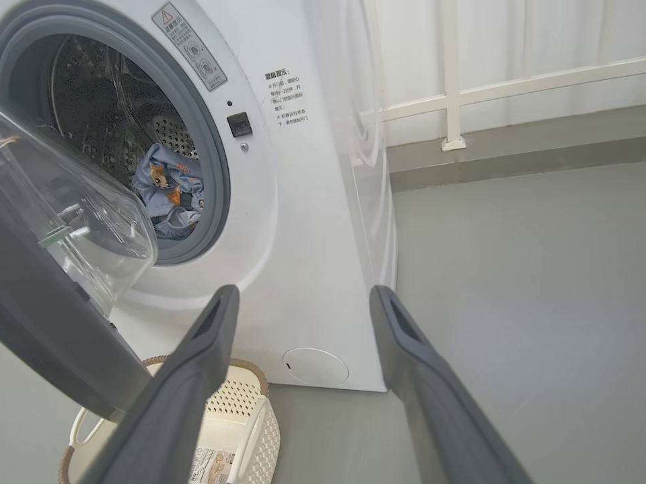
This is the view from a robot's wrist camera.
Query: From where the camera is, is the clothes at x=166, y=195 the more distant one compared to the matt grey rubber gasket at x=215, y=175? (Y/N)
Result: Y
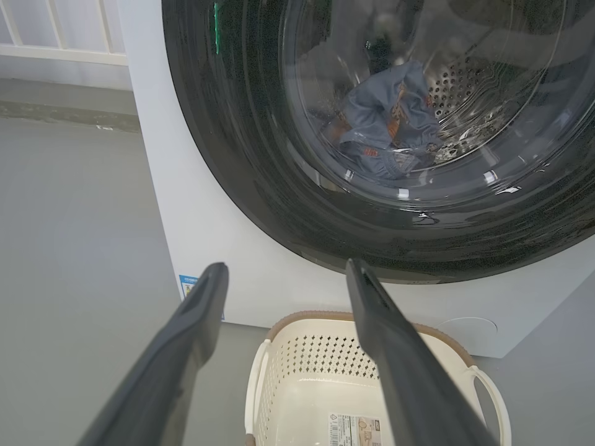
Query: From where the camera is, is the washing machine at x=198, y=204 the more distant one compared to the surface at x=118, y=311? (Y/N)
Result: N
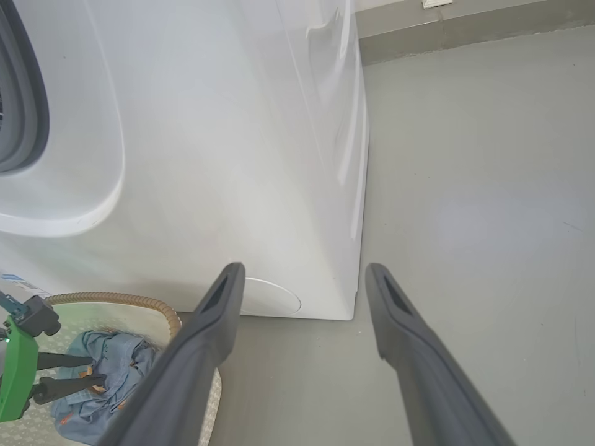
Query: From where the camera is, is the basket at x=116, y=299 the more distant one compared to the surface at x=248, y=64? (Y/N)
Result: Y
